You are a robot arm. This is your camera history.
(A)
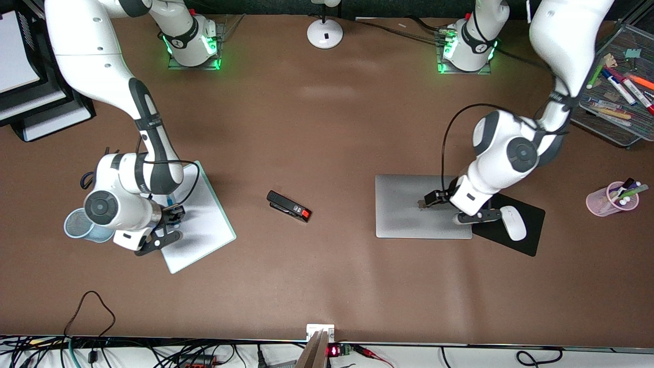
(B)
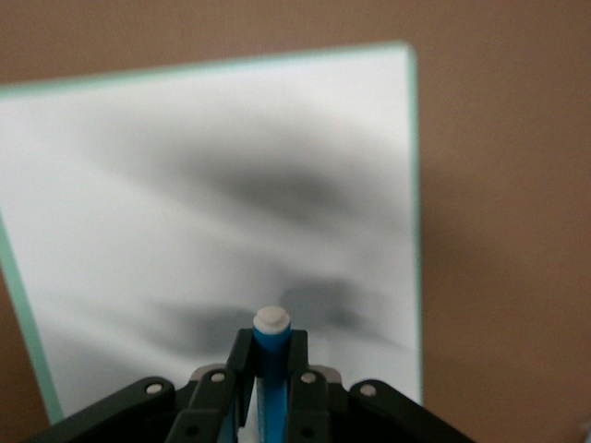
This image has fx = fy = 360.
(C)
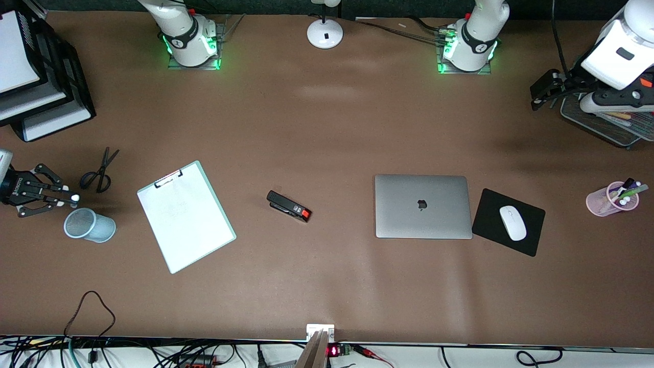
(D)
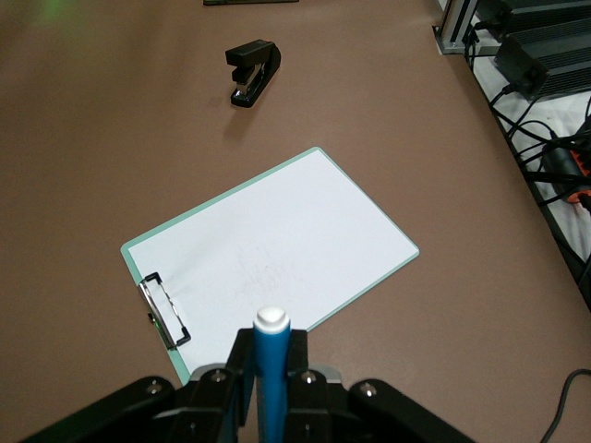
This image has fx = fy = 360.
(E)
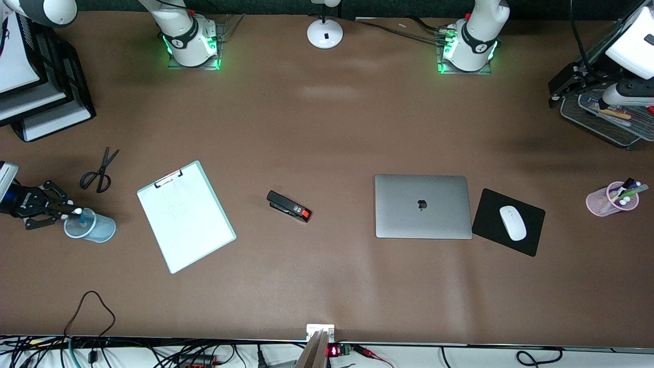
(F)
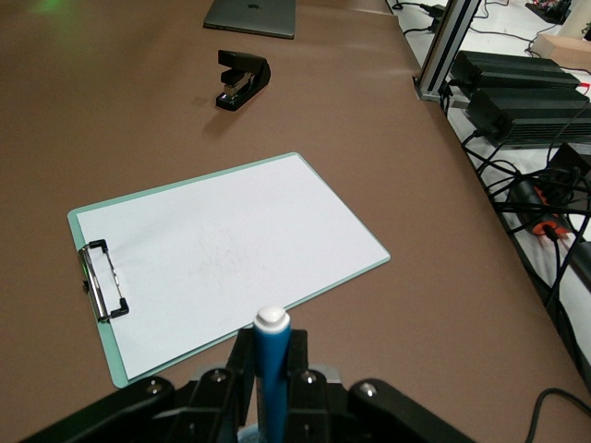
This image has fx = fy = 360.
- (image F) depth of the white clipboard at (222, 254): 0.39 m
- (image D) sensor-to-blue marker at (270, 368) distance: 0.15 m
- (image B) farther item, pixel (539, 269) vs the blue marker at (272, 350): pixel (539, 269)
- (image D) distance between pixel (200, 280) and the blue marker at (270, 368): 0.29 m
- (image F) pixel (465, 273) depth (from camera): 0.43 m
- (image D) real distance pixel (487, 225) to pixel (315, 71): 0.39 m
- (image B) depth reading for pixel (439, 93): 0.17 m
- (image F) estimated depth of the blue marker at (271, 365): 0.14 m
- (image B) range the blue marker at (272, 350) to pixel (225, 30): 0.14 m
